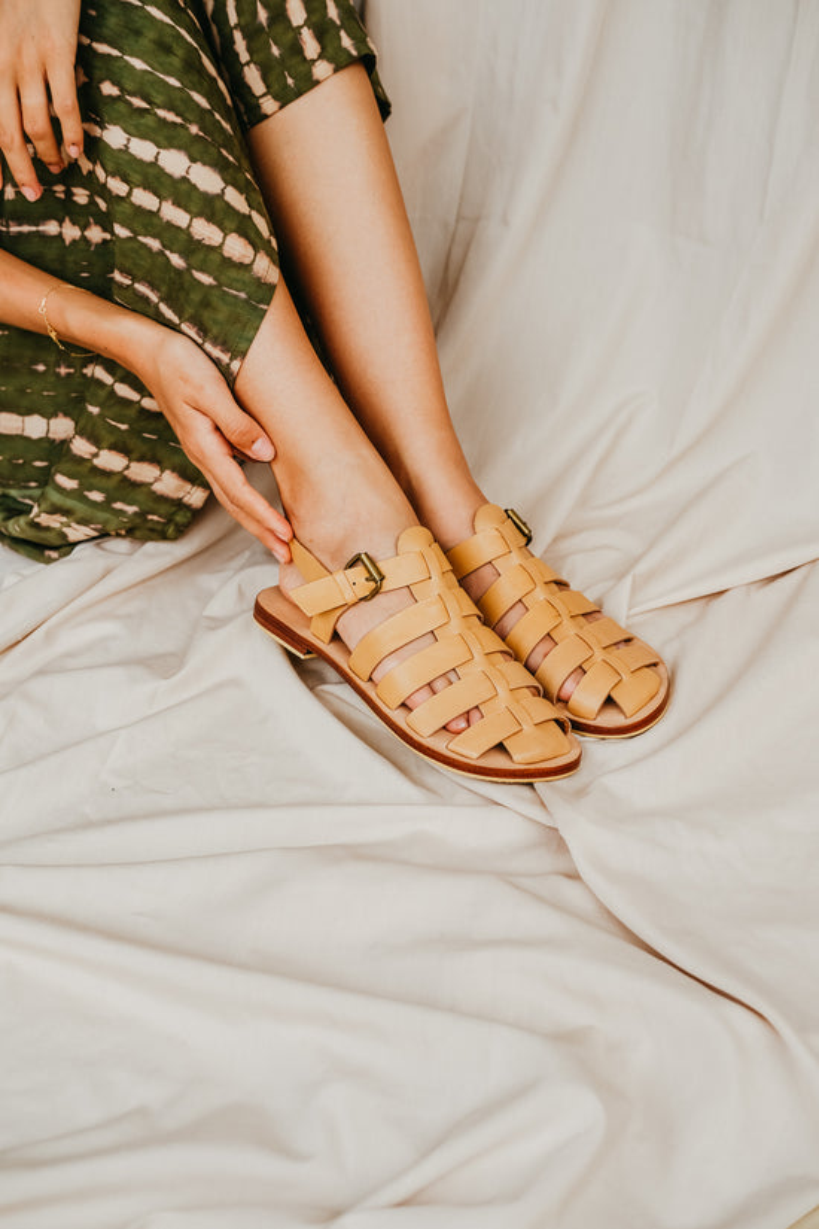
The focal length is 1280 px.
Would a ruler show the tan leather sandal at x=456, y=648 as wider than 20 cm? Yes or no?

No

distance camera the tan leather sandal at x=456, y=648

Approximately 82.6 cm

